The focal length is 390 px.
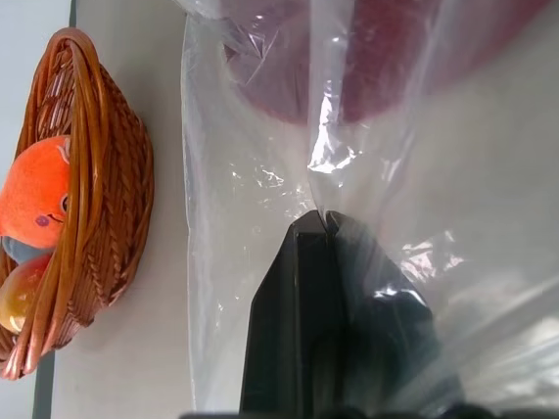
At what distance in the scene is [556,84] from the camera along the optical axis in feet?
0.377

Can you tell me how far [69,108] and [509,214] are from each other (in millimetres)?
356

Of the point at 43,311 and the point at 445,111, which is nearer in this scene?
the point at 445,111

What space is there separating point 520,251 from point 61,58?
0.361 metres

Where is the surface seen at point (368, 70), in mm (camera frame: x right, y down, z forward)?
(33, -51, 139)

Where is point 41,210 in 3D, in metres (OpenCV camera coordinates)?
(-0.156, 0.001, 0.257)

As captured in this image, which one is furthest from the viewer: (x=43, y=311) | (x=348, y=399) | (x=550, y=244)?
(x=43, y=311)

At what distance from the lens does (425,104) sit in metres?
0.133

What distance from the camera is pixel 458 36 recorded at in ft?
0.410

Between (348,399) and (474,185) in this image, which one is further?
(474,185)

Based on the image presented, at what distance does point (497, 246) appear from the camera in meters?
0.117

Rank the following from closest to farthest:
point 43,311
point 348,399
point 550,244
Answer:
point 348,399, point 550,244, point 43,311

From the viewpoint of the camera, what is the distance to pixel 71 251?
0.250 meters

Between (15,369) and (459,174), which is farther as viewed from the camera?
(15,369)

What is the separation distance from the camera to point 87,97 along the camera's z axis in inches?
9.61

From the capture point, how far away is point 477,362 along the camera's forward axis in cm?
10.9

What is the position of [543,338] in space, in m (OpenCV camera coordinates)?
(0.071, 0.035, 0.101)

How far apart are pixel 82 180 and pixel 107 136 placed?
34 millimetres

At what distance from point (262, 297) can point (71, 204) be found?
21.0cm

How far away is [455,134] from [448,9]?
1.68 inches

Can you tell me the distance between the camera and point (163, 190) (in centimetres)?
29.7

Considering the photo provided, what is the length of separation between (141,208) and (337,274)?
24.4cm

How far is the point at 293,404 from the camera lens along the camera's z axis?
0.069 metres
